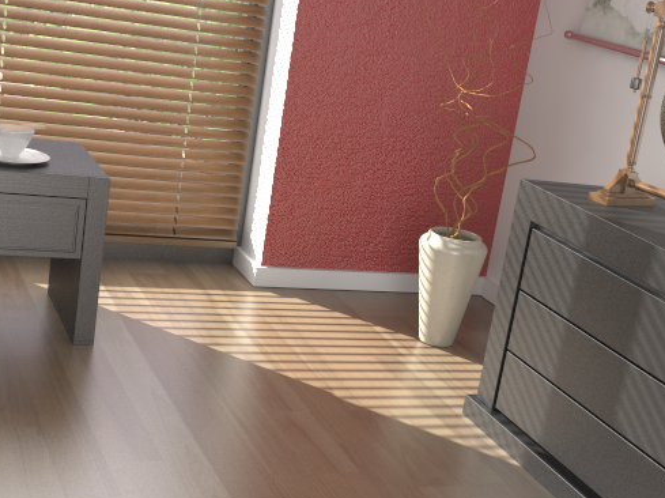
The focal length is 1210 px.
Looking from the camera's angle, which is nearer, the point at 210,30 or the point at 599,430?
the point at 599,430

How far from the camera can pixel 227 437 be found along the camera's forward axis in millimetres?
2629

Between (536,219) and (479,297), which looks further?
(479,297)

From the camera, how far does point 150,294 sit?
3.51 metres

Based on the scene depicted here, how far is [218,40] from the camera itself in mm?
3691

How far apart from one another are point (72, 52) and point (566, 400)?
1.85 m

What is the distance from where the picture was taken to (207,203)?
3.81 meters

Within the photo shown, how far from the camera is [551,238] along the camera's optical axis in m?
2.68

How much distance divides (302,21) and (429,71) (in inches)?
17.4

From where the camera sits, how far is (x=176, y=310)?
11.2 ft

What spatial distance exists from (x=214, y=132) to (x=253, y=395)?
3.75 feet

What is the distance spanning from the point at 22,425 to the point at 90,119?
1.32m

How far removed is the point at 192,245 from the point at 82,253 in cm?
87

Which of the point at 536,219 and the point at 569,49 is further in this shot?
the point at 569,49

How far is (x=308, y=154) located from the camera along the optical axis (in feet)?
12.1

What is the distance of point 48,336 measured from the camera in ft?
10.0

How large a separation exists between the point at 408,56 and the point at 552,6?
1.59 feet

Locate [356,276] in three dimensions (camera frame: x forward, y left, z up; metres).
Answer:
(3.86, -0.08, -0.09)

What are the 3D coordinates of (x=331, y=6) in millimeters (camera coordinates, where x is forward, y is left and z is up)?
(3589, 1, 709)

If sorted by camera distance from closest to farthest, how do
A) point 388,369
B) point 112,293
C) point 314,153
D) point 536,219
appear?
point 536,219
point 388,369
point 112,293
point 314,153

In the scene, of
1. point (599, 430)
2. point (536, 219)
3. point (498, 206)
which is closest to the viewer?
point (599, 430)

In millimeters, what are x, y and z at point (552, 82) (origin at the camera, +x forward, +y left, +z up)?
(3734, -685, 518)

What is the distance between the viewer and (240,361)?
3.09 metres
